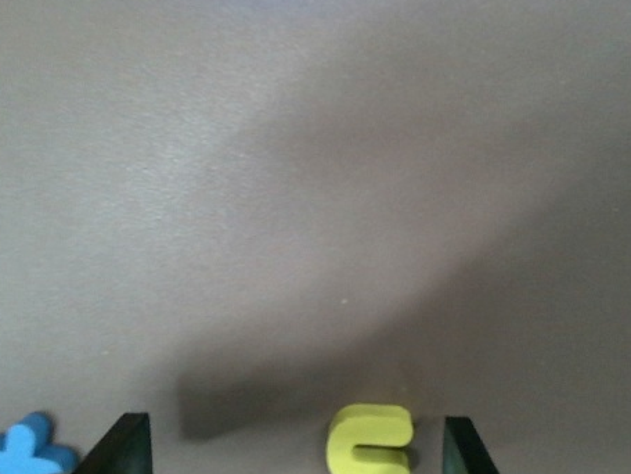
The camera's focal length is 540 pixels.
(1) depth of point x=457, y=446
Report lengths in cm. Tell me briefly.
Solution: The z-distance from the camera to point x=457, y=446 is 12.9 centimeters.
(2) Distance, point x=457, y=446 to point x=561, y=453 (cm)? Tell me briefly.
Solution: The real-world distance between point x=457, y=446 and point x=561, y=453 is approximately 4.9 centimeters.
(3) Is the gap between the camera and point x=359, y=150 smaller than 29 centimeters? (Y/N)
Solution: Y
